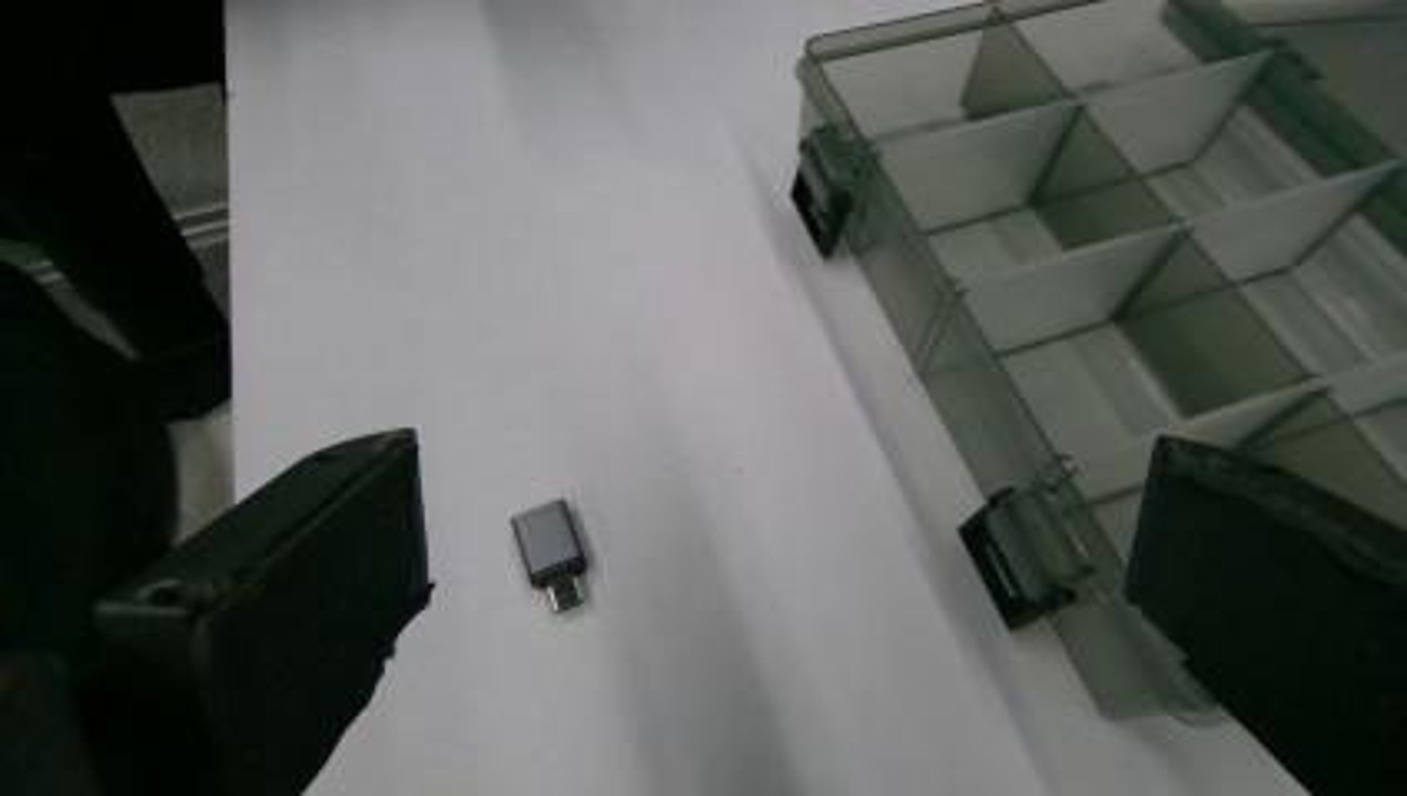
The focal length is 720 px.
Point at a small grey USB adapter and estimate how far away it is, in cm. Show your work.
Location: (549, 542)
Edge pixels: (537, 508), (570, 609)
Apparent size = sqrt((570 - 537)**2 + (609 - 508)**2) = 106 px
True size ~ 2.6 cm
Distance from the camera = focal length * true size / apparent size = 720 * 2.6 / 106 = 17.7 cm
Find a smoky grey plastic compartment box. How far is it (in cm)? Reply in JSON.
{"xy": [1110, 203], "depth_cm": 20.0}
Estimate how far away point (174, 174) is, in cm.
107.6
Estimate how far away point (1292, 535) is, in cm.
6.4
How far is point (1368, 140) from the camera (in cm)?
19.2
